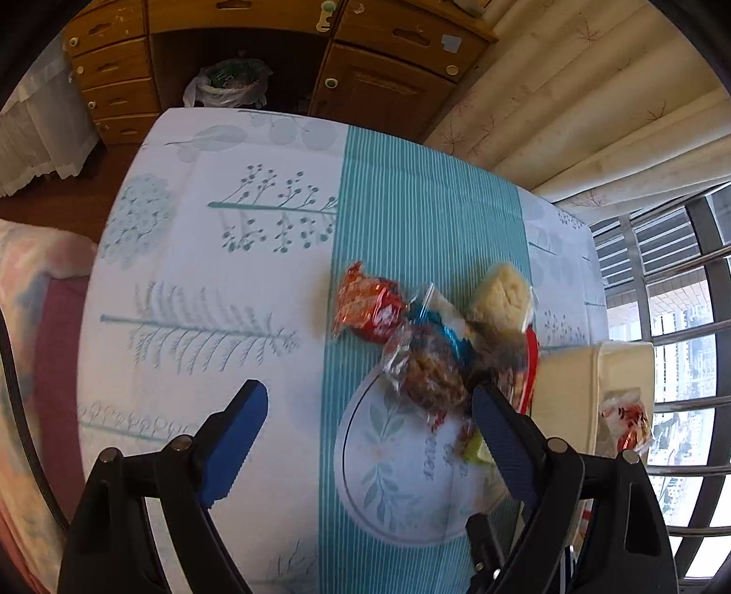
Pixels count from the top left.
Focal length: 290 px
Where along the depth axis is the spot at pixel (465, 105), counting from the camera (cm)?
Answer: That's 56.7cm.
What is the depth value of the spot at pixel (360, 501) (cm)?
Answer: Its depth is about 18.8cm.
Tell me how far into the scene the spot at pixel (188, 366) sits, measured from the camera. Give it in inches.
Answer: 6.9in.
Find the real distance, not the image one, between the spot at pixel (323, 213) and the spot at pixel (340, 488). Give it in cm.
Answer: Around 22.1cm.
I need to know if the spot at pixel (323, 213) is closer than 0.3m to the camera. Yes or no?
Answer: Yes
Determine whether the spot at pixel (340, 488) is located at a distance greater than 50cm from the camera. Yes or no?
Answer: No
